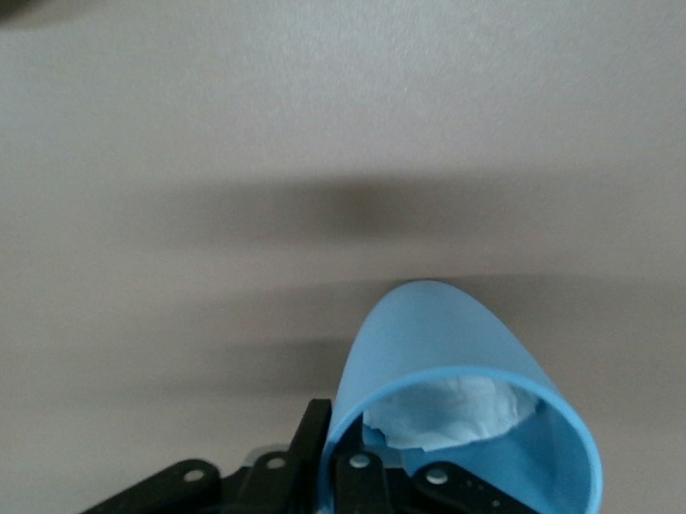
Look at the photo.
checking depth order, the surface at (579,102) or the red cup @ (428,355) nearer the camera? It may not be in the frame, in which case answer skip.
skip

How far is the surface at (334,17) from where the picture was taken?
18.8 centimetres

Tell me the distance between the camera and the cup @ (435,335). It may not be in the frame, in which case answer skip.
14.8 centimetres

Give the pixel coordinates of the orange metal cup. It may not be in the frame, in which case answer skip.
skip

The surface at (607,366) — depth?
22.3 centimetres

